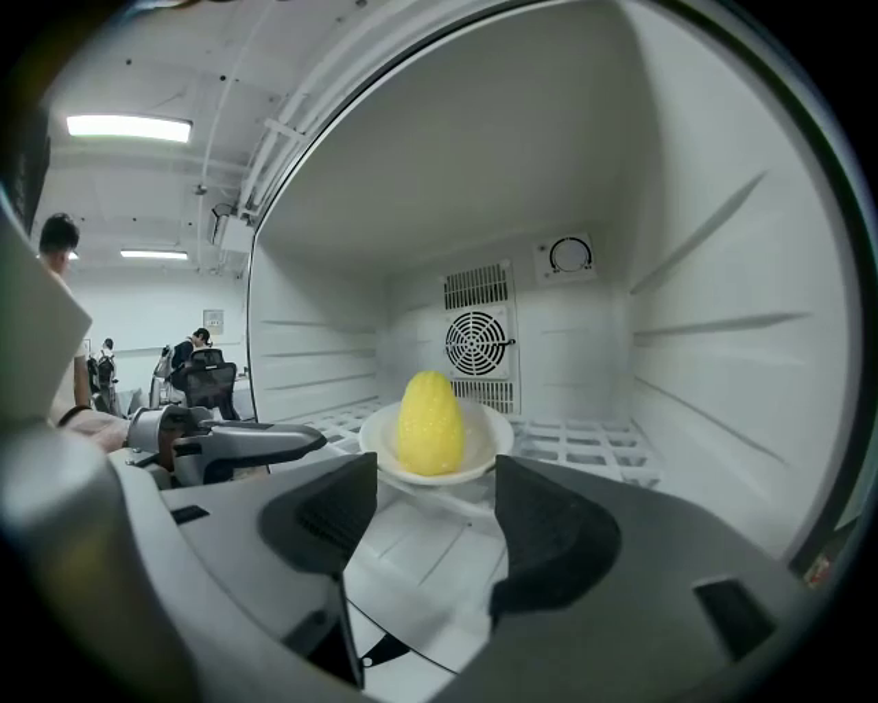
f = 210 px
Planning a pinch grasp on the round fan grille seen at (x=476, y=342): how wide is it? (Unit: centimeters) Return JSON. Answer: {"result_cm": 7.9}
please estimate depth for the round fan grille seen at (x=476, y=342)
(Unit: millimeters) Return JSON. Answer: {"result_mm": 255}
